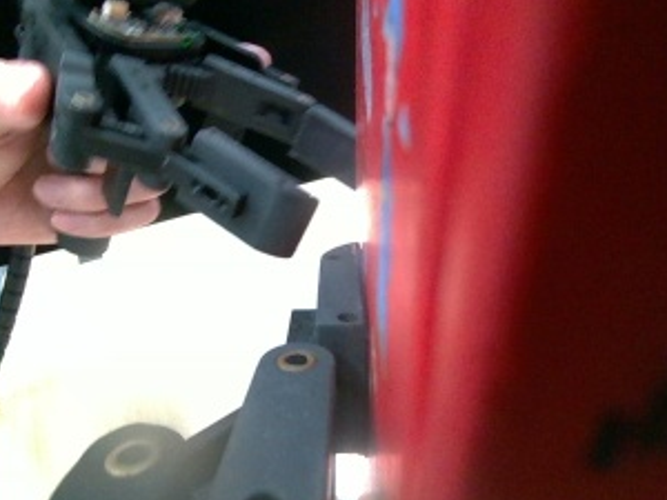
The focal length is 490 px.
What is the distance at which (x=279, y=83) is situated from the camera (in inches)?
8.60

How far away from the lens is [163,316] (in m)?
0.375

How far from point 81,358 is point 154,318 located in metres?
0.056

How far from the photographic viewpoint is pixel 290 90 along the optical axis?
0.204 meters

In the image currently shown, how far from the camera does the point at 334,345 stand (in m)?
0.093

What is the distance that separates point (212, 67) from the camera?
0.644 ft

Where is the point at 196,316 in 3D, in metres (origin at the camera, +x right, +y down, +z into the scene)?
(-0.105, 0.051, 0.373)

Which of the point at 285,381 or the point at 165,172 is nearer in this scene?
the point at 285,381

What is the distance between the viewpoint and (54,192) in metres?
0.209

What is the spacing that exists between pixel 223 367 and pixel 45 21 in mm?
227

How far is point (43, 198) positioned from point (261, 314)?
0.187 m

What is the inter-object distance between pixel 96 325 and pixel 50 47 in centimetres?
25.7

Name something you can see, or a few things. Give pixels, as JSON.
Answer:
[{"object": "cover", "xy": [596, 265]}]

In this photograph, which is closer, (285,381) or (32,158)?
(285,381)

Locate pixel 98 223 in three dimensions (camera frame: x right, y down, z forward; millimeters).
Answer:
(-107, -12, 222)

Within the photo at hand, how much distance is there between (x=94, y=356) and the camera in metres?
0.343

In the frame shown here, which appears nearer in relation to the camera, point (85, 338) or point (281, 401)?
point (281, 401)

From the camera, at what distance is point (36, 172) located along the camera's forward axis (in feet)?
0.736
